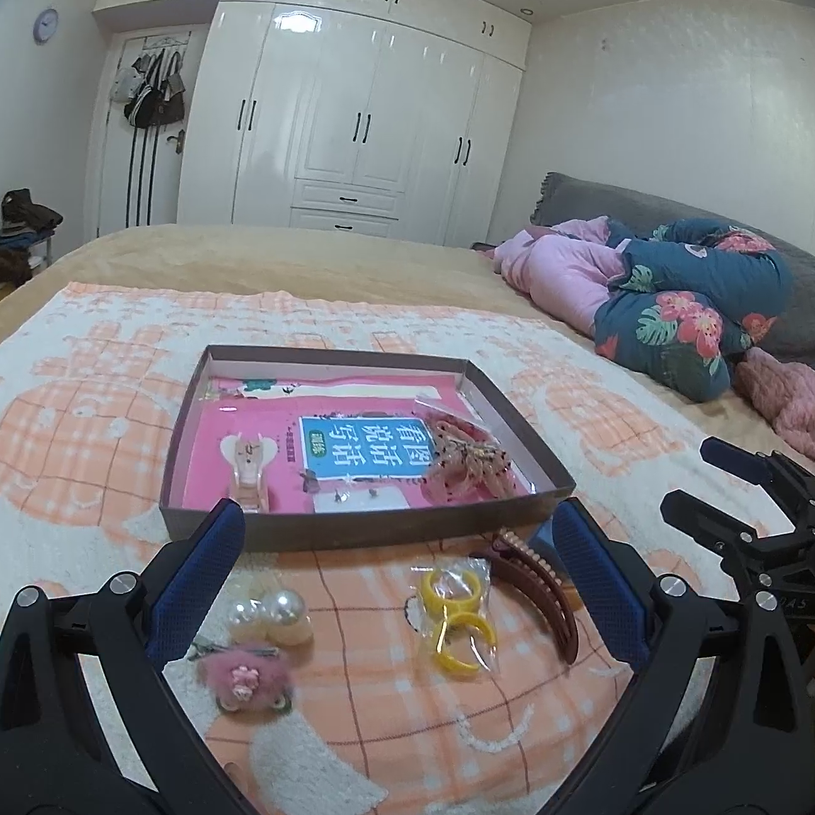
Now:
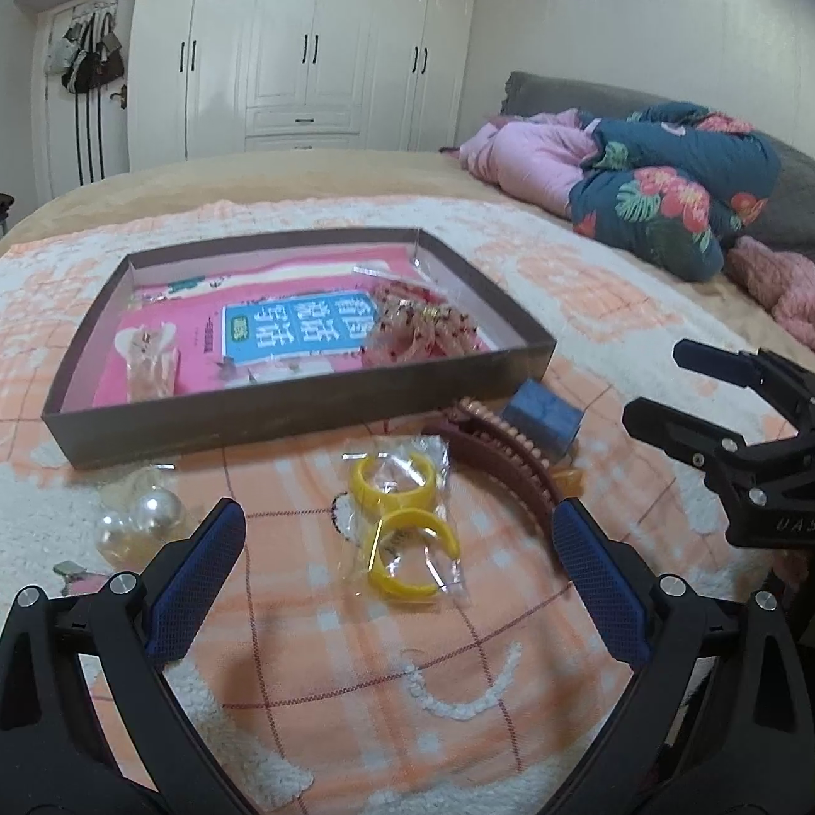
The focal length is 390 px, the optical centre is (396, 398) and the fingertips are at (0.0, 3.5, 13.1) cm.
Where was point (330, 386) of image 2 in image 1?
[405, 516]
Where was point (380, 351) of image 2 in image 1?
[436, 481]
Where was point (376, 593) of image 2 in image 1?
[437, 668]
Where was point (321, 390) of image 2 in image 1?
[397, 518]
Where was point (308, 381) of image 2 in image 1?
[389, 513]
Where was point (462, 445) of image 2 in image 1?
[500, 566]
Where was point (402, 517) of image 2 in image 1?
[459, 617]
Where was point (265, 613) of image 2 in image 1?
[358, 678]
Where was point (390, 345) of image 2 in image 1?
[445, 477]
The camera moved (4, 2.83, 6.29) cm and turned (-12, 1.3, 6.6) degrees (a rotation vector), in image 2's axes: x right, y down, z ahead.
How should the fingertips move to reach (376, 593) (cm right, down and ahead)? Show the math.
In image 1: (437, 668)
Lens distortion: too large to triangulate
Depth ≈ 13.6 cm
Right of the camera ≈ -0.7 cm
Down from the camera ≈ 7.5 cm
From the fingertips = (right, down, depth) − fingertips = (-0.7, 7.5, 13.6) − (0.0, 3.5, 13.1) = (-0.7, 4.0, 0.5) cm
Between the fingers? no
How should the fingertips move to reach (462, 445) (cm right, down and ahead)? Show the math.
In image 1: (500, 566)
Lens distortion: too large to triangulate
Depth ≈ 18.7 cm
Right of the camera = (x − centre x) × depth / focal length = (462 − 396) × 18.7 / 390 = 3.2 cm
Down from the camera = (y − centre y) × depth / focal length = (445 − 398) × 18.7 / 390 = 2.3 cm
From the fingertips = (right, down, depth) − fingertips = (3.2, 2.3, 18.7) − (0.0, 3.5, 13.1) = (3.2, -1.2, 5.6) cm
Between the fingers? no
